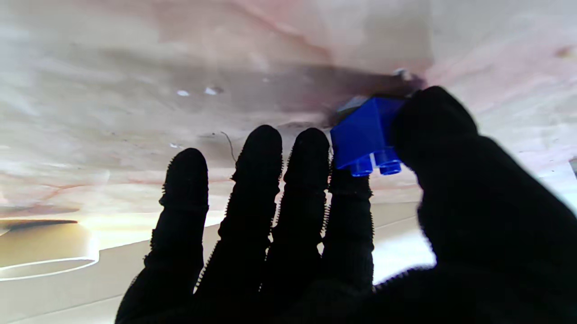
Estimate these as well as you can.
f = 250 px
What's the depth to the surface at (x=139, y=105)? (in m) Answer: 0.097
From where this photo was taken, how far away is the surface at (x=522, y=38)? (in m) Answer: 0.076
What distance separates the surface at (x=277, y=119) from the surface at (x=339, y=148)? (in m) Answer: 0.031
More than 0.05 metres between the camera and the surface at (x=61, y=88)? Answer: Yes
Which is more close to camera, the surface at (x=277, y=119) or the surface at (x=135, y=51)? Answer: surface at (x=135, y=51)
